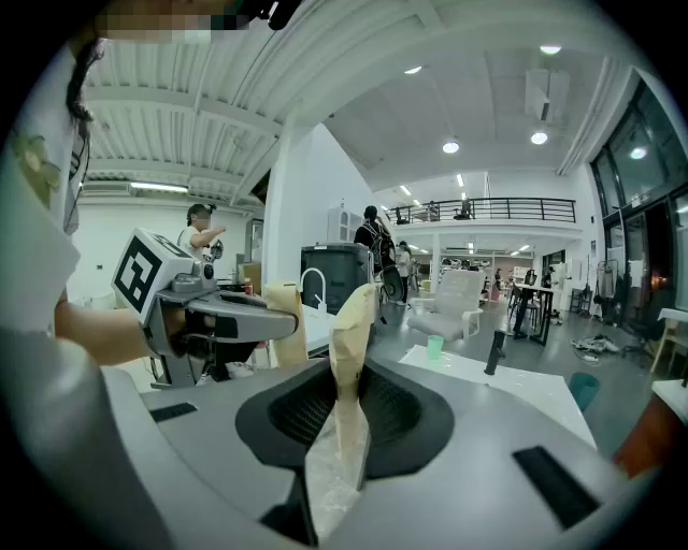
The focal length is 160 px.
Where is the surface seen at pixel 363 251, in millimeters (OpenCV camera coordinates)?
(152, -215, 1424)

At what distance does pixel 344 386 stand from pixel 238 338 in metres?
0.101

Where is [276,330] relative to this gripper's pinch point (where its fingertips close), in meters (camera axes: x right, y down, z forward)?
(-0.060, -0.001, 0.038)

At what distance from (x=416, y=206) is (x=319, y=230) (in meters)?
5.067

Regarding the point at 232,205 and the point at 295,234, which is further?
the point at 232,205

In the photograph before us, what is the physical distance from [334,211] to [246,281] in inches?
74.75

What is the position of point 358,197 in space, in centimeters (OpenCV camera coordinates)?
(26.1, -174.7, 337.5)

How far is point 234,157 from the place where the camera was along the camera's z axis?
2013 millimetres

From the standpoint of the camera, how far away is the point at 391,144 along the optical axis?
4.555 m

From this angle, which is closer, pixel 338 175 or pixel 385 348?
pixel 385 348

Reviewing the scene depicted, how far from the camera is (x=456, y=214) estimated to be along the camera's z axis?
505.6 cm

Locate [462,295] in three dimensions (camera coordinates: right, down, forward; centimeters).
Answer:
(105.9, 18.1, 129.7)

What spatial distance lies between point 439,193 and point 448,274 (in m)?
7.065

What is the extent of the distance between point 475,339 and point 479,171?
5967 millimetres

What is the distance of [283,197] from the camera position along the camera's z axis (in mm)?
1320

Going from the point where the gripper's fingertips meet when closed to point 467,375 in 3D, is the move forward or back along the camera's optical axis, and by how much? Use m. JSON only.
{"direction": "forward", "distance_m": 0.385}

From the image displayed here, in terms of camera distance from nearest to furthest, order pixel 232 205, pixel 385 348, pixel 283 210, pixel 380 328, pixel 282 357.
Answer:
pixel 282 357
pixel 283 210
pixel 385 348
pixel 380 328
pixel 232 205

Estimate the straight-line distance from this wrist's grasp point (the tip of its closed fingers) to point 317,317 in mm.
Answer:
1086

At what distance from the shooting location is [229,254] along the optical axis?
149.24 inches

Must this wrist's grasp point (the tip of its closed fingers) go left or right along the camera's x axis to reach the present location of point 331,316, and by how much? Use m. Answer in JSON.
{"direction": "left", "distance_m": 0.103}

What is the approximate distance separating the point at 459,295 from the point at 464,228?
16.044 ft

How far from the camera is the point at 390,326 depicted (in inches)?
97.48

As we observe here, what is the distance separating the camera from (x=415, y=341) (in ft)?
6.290

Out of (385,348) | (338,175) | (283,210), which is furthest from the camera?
(338,175)

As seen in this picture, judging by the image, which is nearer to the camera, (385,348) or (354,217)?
(385,348)

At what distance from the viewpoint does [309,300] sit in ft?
4.956

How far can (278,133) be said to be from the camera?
1.468 m
